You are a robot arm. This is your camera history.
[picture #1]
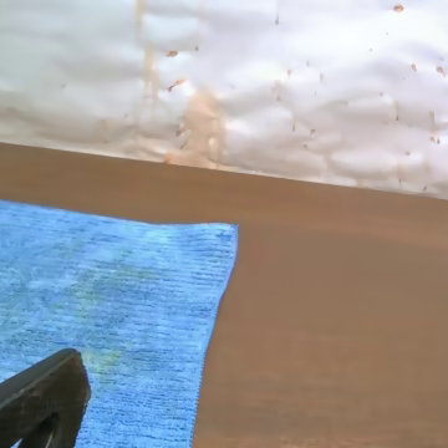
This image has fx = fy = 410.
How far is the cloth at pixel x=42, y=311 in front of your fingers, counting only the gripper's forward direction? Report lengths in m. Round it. 0.18 metres
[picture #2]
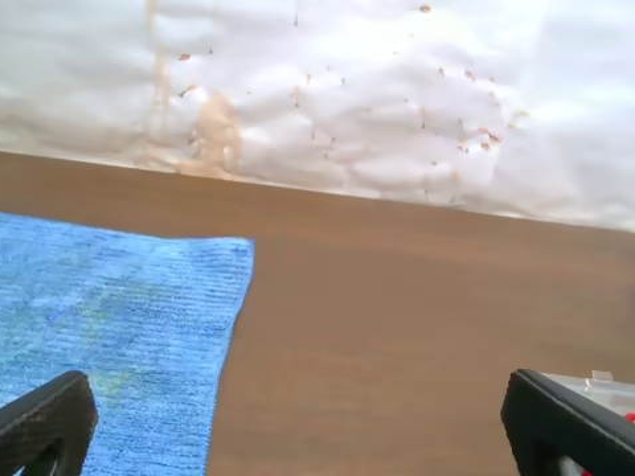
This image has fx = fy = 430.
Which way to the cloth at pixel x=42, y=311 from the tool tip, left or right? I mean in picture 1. left
